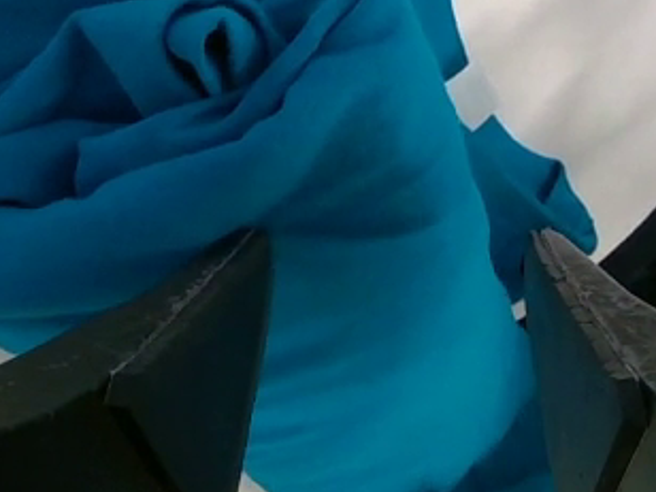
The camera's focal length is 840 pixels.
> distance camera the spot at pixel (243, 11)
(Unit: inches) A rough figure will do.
6 in
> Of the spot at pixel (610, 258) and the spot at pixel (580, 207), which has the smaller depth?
The spot at pixel (610, 258)
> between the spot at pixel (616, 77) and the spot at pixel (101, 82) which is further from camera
The spot at pixel (616, 77)
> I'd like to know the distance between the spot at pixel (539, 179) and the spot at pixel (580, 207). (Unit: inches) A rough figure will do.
1 in
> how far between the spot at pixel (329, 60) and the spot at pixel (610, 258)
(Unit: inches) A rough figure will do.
6 in
